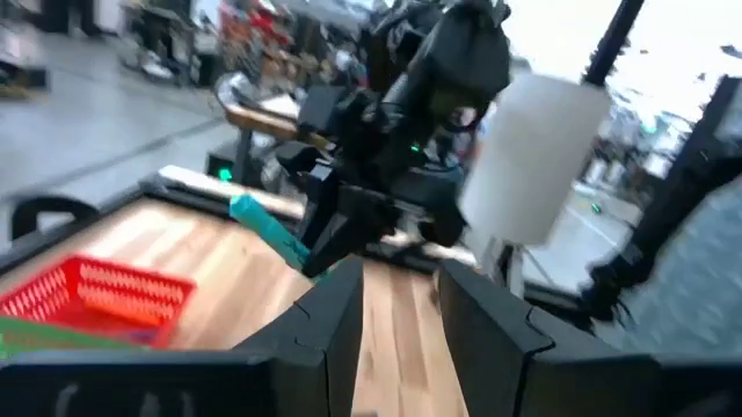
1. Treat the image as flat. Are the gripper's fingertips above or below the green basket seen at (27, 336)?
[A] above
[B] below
[A]
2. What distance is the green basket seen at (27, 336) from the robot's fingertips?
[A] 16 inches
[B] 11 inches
[A]
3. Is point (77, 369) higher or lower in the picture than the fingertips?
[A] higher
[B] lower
[B]
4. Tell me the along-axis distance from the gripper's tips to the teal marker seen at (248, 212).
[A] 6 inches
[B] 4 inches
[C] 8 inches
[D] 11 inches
[A]
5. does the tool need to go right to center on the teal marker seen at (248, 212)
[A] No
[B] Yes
[A]
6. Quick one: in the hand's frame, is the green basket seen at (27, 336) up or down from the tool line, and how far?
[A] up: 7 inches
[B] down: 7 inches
[B]
